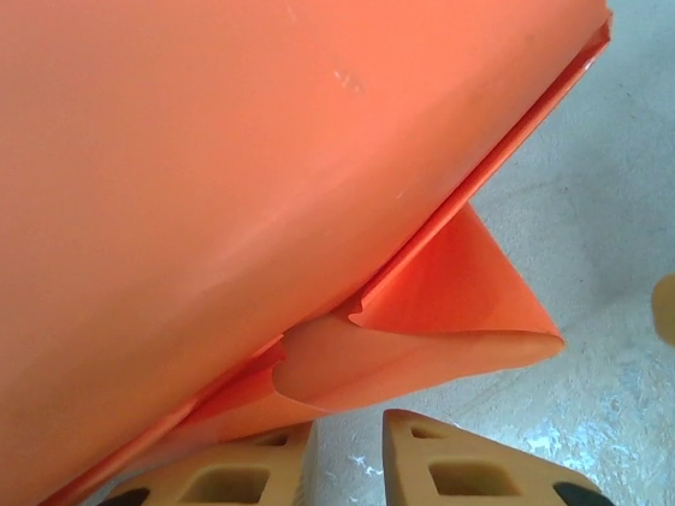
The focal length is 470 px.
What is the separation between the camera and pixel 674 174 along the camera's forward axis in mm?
185

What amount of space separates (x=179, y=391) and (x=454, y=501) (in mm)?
38

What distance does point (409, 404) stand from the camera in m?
0.133

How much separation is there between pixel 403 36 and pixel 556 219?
125 mm

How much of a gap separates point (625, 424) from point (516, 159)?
96mm

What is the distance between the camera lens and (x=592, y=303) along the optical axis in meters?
0.158

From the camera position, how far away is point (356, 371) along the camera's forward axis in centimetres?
8.9

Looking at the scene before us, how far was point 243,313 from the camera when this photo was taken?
6.0 centimetres

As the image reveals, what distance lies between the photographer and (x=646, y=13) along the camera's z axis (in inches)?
8.24

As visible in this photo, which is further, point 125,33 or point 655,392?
point 655,392

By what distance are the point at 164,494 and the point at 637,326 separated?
16.0 centimetres

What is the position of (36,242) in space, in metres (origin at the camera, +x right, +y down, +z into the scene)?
(-0.030, -0.001, 0.047)

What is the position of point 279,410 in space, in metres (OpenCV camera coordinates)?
(-0.009, 0.025, 0.075)

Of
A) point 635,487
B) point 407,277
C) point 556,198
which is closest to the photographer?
point 407,277

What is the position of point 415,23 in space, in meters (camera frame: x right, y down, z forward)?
(0.010, -0.031, 0.063)

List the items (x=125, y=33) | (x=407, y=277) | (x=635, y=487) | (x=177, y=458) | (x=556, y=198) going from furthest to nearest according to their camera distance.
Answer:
(x=556, y=198) → (x=635, y=487) → (x=407, y=277) → (x=177, y=458) → (x=125, y=33)

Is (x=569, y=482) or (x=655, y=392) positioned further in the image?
(x=655, y=392)

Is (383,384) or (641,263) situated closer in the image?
(383,384)

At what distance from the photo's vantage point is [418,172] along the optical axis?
2.72 inches

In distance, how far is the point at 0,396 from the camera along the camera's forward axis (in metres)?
0.046

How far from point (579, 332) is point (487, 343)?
0.083 m

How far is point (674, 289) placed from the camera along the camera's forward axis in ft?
0.401

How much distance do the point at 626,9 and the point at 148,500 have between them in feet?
0.833
